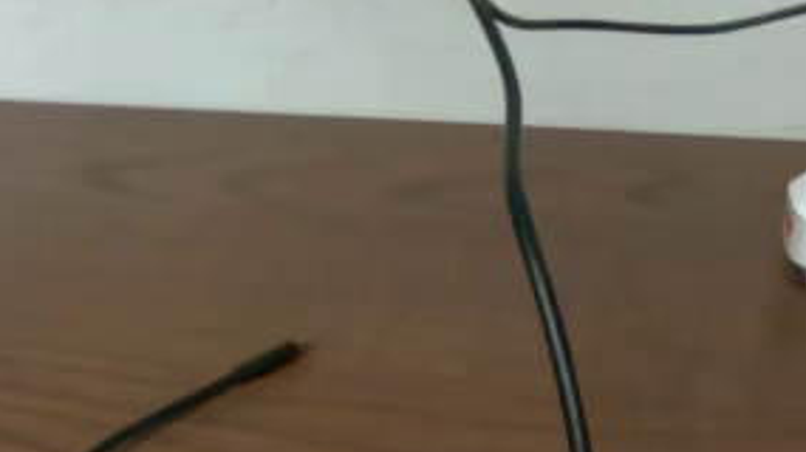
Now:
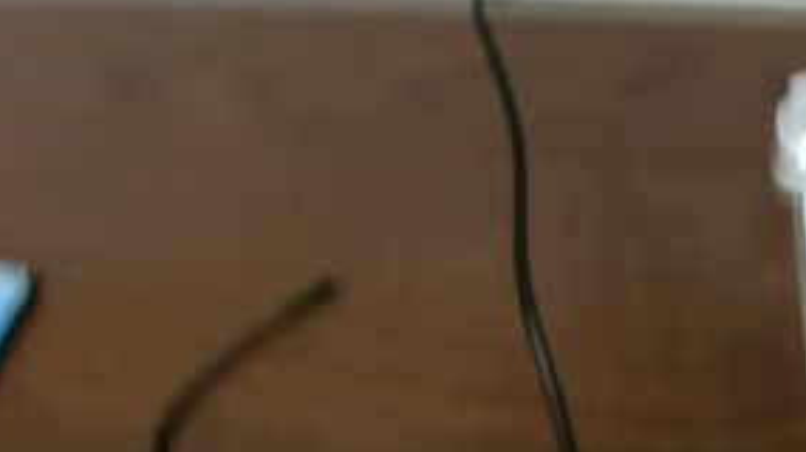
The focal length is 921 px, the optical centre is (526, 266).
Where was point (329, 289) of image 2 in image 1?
[293, 353]
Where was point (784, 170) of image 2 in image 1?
[800, 243]
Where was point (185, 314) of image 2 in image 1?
[120, 378]
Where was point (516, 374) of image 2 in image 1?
[501, 443]
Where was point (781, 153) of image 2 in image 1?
[797, 224]
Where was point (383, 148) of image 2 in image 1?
[364, 237]
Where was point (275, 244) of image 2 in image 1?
[235, 315]
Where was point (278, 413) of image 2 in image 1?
out of view
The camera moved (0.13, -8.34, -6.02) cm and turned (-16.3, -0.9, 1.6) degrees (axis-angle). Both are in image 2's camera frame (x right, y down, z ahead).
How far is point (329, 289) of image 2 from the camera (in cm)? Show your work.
Match in image 1: (293, 353)
Lens distortion: small
With the camera's turn undone = (293, 353) rotated by (16.3, 0.9, -1.6) degrees = (304, 95)
Parallax in y = 95 - 289 = -194 px
Pixels from centre = 95 - 266 = -171 px
Depth = (focal length · move down - pixels from centre · move ahead) / parallax = (921 · (-8.34) - (-171) · (-6.02)) / (-194) = (-7681.14 - 1029.42) / (-194) = -8710.56 / (-194) = 44.9 cm
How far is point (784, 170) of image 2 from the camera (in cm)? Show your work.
Match in image 1: (800, 243)
Lens distortion: small
With the camera's turn undone = (800, 243) rotated by (16.3, 0.9, -1.6) degrees = (826, -38)
Parallax in y = -38 - 170 = -208 px
Pixels from centre = -38 - 266 = -304 px
Depth = (focal length · move down - pixels from centre · move ahead) / parallax = (921 · (-8.34) - (-304) · (-6.02)) / (-208) = (-7681.14 - 1830.08) / (-208) = -9511.22 / (-208) = 45.7 cm
